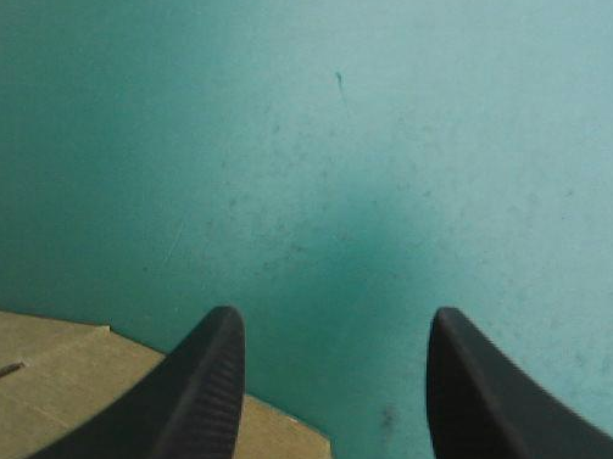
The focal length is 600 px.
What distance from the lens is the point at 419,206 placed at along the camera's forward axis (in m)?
0.252

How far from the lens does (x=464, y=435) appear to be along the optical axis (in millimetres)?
95

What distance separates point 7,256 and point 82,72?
86 mm

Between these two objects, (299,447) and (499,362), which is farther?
(299,447)

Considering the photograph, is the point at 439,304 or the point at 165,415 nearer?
the point at 165,415

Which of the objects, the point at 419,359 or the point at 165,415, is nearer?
the point at 165,415

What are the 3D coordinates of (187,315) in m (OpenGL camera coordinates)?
(-0.051, -0.037, -0.262)

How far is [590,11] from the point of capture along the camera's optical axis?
0.245m

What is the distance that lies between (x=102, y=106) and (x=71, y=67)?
2.2 centimetres

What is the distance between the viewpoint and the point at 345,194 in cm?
25.5

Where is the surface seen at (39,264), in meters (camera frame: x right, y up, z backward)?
(-0.115, -0.015, -0.267)

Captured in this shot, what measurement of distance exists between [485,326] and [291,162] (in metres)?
0.106

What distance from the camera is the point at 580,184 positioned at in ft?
0.809

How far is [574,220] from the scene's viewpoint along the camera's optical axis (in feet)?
0.811

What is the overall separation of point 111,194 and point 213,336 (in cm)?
17.6

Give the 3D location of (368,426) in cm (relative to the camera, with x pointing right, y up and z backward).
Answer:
(2.6, -8.2, -25.6)

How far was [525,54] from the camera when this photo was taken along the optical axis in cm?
24.7

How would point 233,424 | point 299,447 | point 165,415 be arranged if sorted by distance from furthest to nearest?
point 299,447 → point 233,424 → point 165,415

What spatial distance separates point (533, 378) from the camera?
0.250 meters

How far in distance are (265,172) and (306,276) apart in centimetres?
4.8

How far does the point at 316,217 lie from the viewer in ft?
0.841

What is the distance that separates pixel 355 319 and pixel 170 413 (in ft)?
0.584

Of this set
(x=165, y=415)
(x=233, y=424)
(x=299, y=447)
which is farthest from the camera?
(x=299, y=447)
